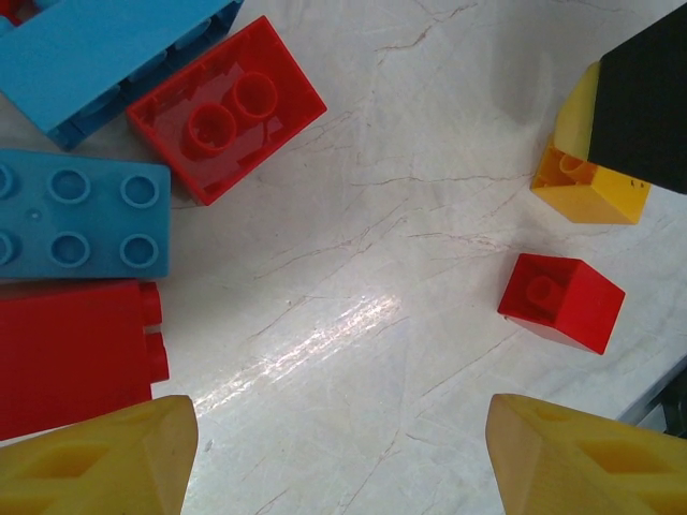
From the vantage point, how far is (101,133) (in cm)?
12.4

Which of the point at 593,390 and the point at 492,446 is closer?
the point at 492,446

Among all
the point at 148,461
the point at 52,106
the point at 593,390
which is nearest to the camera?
the point at 148,461

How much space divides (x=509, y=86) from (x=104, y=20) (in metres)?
0.165

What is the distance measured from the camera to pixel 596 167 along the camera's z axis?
178mm

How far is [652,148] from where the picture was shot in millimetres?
132

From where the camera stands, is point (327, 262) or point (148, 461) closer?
point (148, 461)

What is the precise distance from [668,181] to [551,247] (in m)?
0.088

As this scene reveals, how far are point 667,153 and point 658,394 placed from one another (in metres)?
0.217

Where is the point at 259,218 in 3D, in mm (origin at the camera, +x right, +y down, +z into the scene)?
(-27, -14, 148)

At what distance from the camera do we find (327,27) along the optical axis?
15.2 centimetres

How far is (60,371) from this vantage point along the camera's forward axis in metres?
0.099

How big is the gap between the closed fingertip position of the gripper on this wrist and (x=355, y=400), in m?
0.083

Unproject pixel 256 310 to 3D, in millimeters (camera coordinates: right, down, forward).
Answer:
(-29, 18, 150)

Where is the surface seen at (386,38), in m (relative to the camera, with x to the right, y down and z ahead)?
(0.019, -0.086, 0.163)

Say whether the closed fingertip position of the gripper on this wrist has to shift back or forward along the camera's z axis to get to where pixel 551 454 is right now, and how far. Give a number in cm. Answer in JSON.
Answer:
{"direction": "back", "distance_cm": 2.6}

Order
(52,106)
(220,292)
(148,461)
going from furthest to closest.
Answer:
(220,292) > (52,106) > (148,461)

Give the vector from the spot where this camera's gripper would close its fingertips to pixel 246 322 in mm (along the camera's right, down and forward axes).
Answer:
(-33, -13, 56)

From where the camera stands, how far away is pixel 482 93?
0.185m

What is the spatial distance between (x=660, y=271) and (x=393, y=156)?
207 millimetres

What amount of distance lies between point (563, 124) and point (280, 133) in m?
0.116

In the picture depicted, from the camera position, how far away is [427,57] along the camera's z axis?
0.171 metres

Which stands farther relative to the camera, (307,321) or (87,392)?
(307,321)

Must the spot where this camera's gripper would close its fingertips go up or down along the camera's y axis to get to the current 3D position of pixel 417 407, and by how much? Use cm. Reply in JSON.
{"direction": "down", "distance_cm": 3.1}

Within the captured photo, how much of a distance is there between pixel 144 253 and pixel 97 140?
0.132 feet

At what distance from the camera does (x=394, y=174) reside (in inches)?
6.69

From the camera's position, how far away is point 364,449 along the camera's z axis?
17.6cm
